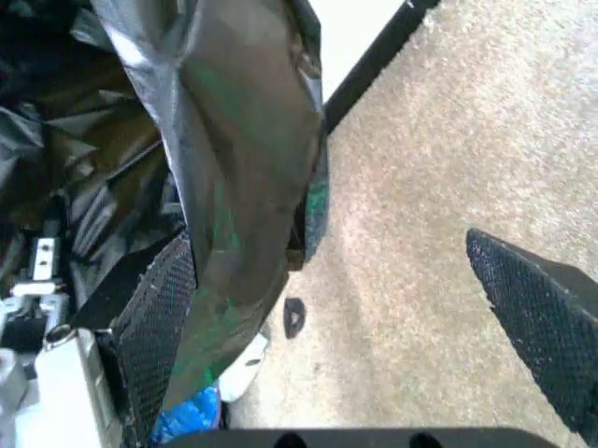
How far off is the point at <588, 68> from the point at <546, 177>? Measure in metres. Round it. approximately 0.11 metres
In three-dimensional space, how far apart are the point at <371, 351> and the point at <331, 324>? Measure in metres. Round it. approximately 0.09 metres
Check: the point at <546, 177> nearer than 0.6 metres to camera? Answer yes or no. yes
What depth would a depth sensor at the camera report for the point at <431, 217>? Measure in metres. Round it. approximately 0.46 metres
